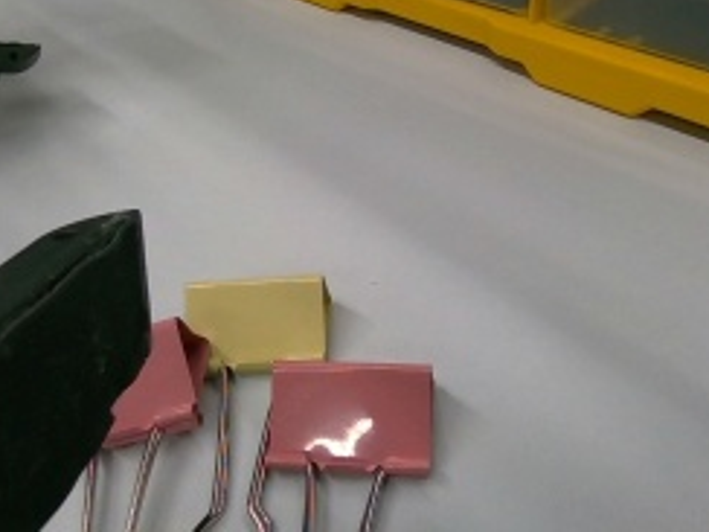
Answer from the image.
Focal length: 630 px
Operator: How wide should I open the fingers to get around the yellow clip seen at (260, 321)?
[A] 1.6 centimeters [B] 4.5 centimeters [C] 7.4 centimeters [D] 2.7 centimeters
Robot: [D] 2.7 centimeters
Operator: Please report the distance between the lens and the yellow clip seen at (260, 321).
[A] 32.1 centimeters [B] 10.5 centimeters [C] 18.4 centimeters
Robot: [C] 18.4 centimeters
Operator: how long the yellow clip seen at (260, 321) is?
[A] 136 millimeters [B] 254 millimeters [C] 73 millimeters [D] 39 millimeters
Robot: [D] 39 millimeters
